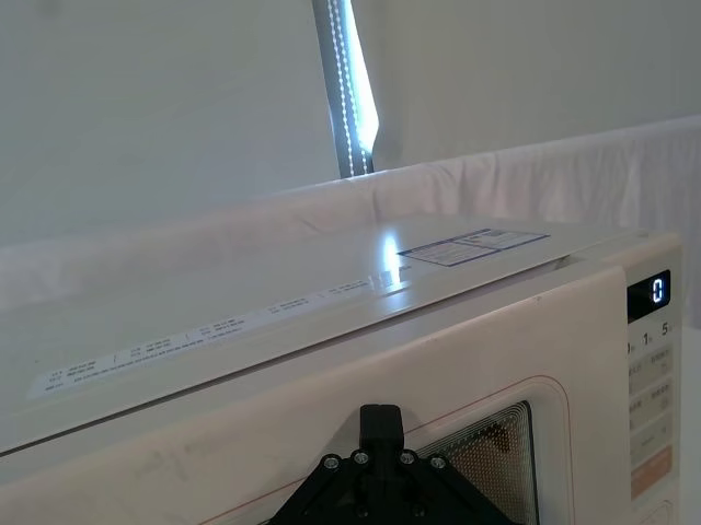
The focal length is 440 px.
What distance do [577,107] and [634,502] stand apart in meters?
0.856

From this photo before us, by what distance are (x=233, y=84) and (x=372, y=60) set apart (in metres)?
0.250

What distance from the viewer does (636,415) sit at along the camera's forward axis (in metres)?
0.278

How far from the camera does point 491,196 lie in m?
0.622

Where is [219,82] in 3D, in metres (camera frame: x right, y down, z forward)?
(-0.209, -0.280, 0.672)

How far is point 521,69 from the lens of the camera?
86.7 cm

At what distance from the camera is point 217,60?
26.17 inches

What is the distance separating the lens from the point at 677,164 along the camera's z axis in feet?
2.626

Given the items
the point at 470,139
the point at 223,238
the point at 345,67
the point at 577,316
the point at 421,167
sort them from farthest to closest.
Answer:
the point at 470,139 → the point at 345,67 → the point at 421,167 → the point at 223,238 → the point at 577,316

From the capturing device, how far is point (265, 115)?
2.324ft

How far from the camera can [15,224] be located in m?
0.581

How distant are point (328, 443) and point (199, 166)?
596mm

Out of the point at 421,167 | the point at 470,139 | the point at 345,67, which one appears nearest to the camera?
the point at 421,167

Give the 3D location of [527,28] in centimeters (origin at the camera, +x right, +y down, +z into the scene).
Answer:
(34.1, -46.0, 84.8)

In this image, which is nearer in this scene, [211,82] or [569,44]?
[211,82]

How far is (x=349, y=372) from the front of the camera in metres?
0.177

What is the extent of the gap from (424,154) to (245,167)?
343mm

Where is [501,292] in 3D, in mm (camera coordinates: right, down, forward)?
(75, 16, 221)

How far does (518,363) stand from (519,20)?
852 millimetres

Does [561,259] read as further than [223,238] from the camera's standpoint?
No

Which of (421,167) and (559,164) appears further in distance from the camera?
(559,164)

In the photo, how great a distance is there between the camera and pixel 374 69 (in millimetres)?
768

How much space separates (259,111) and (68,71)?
0.864ft
